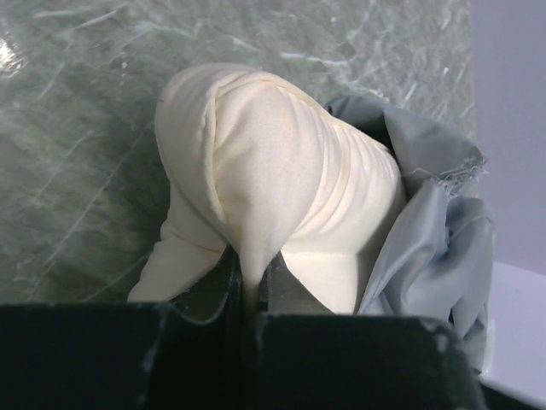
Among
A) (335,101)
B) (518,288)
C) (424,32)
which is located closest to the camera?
(335,101)

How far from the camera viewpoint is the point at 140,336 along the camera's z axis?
0.033 metres

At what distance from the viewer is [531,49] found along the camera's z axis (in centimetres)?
45.2

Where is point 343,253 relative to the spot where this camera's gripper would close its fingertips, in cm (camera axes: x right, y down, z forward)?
(4.6, 0.8, 3.8)

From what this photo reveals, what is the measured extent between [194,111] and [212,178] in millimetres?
25

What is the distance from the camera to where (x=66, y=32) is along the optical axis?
15.0 centimetres

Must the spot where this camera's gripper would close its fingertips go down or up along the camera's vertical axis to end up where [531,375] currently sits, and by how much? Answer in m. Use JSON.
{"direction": "down", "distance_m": 0.339}

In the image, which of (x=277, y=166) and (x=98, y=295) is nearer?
(x=277, y=166)

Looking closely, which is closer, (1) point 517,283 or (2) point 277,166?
(2) point 277,166

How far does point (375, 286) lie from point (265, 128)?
12.1 centimetres

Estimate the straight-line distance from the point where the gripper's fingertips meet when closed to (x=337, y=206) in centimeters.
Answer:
4.5

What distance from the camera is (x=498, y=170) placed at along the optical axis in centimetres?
64.3

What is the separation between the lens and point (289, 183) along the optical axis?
13.0 centimetres

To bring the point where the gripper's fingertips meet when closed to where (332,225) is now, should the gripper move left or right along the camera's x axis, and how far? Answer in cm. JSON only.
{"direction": "right", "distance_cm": 3.6}

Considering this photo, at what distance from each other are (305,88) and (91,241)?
0.624 feet

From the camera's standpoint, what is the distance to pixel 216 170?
0.120m

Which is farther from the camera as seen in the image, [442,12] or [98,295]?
[442,12]

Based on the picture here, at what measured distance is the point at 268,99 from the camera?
0.129 metres

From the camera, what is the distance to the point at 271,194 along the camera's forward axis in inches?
4.87

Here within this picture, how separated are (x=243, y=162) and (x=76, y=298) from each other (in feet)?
0.434

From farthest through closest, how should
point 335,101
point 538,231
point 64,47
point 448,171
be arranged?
point 538,231 > point 335,101 > point 448,171 > point 64,47

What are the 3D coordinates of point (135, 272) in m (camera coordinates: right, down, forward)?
(-0.083, 0.039, 0.202)

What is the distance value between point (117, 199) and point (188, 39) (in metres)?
0.099

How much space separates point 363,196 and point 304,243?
46 millimetres

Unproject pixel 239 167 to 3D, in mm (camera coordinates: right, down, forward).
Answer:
(-12, -14, 120)

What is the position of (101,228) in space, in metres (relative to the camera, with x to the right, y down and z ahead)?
(-0.093, 0.012, 0.182)

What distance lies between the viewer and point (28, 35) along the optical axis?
14.1cm
